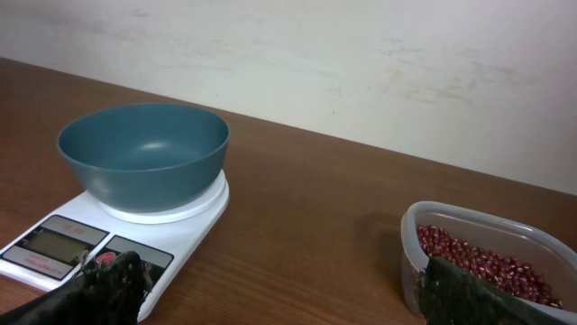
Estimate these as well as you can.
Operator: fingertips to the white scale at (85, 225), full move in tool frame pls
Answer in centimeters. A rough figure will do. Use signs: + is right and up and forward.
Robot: [-20, -11, 17]
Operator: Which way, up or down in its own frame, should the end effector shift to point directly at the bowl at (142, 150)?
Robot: down
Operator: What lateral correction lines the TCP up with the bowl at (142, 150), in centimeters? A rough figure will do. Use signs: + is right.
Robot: -19
